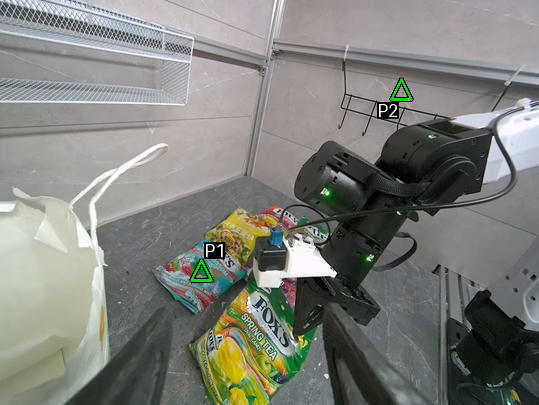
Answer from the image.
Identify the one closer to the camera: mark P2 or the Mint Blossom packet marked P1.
the Mint Blossom packet marked P1
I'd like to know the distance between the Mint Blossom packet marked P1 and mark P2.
approximately 68.8 cm
